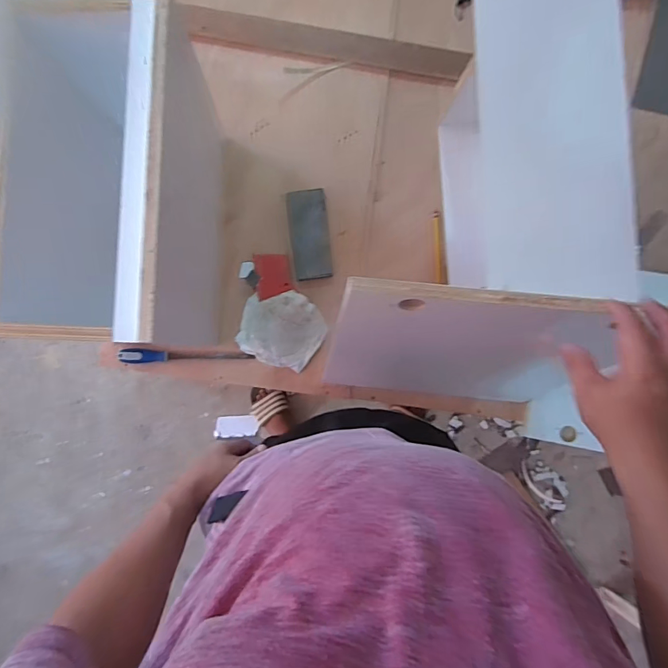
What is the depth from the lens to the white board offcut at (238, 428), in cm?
132.8
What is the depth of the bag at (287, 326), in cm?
95.9
